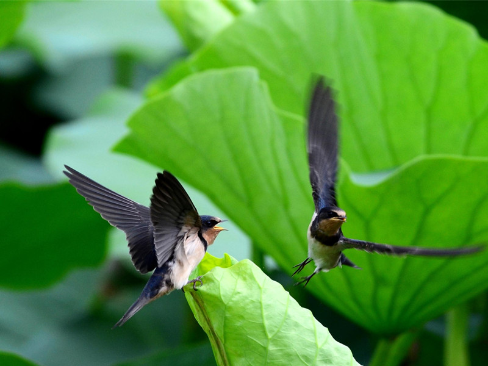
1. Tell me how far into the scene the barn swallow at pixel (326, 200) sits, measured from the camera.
98 centimeters
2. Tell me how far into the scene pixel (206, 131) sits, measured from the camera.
129 centimeters
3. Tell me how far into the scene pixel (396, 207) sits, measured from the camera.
118 centimeters
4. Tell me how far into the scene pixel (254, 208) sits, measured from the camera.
126 centimeters
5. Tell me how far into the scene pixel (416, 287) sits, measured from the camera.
123 centimeters
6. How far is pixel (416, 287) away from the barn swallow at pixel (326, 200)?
31 centimeters
